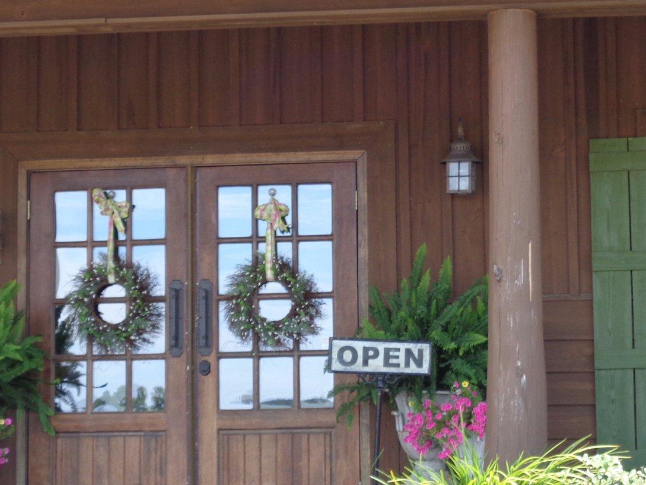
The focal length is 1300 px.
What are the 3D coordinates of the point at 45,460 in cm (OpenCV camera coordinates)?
(-136, 107, 650)

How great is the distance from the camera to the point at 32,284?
660 centimetres

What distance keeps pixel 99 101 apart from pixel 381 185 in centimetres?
148

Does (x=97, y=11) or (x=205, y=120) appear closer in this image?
(x=97, y=11)

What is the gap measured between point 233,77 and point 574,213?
5.92 feet

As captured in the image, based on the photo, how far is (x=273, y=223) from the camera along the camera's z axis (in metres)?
6.41

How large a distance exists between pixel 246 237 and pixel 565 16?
2137 millimetres

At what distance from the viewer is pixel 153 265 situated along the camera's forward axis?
6.53 m

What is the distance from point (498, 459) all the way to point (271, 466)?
1.89 metres

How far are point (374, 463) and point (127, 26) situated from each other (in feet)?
7.66

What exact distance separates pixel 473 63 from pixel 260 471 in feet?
7.31

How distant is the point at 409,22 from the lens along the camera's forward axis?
20.0 feet

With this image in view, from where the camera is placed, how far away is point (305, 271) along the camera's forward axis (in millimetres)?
6408

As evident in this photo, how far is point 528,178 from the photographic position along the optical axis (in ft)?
15.9

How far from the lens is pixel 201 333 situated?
643cm

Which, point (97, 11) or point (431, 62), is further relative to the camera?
point (431, 62)

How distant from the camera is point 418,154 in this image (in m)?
6.32

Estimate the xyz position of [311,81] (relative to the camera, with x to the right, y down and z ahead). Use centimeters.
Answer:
(-5, -79, 642)

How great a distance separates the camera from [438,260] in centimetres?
627

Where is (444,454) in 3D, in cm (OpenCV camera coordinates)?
(49, 85, 521)
